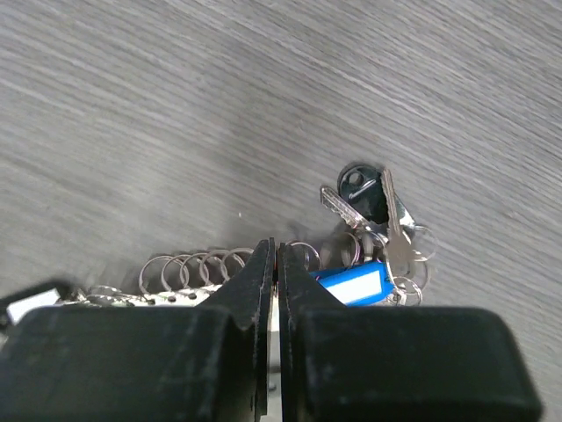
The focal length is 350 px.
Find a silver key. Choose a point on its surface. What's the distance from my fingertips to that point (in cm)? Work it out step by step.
Where the fingertips would meet: at (275, 252), depth ~ 14.9 cm
Silver key: at (330, 200), depth ~ 16.9 cm
Ahead = object depth - fingertip depth = 16.9 - 14.9 = 2.0 cm
Right of the fingertips ~ 2.6 cm
Down from the fingertips ~ -2.3 cm
Total distance = sqrt(ahead**2 + right**2 + down**2) = sqrt(2.0**2 + 2.6**2 + (-2.3)**2) = 4.0 cm
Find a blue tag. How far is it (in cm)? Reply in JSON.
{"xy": [363, 285], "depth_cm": 16.9}
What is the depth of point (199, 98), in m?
0.156
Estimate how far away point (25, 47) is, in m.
0.148
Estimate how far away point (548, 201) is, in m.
0.174
